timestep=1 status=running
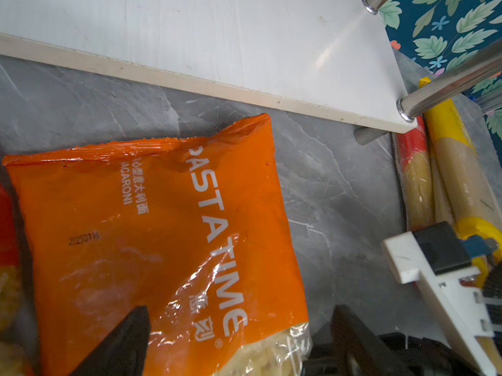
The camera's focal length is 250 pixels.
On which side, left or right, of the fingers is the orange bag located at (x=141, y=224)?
left
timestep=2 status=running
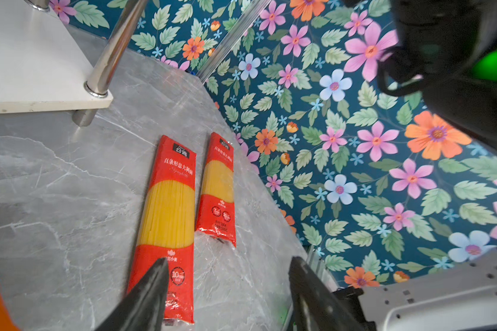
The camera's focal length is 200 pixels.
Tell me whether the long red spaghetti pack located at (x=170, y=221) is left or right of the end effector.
left
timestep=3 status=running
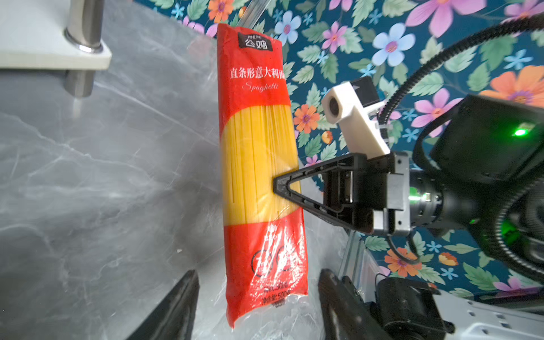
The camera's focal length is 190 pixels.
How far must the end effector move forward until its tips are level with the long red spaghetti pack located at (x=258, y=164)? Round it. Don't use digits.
ten centimetres
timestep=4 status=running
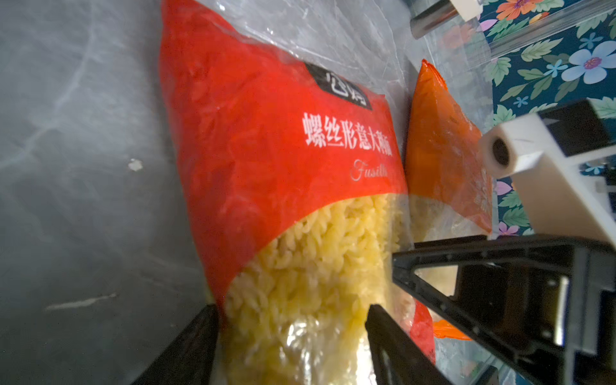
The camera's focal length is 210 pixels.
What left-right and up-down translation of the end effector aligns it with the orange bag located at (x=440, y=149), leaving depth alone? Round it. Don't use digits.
right fifteen centimetres / up three centimetres
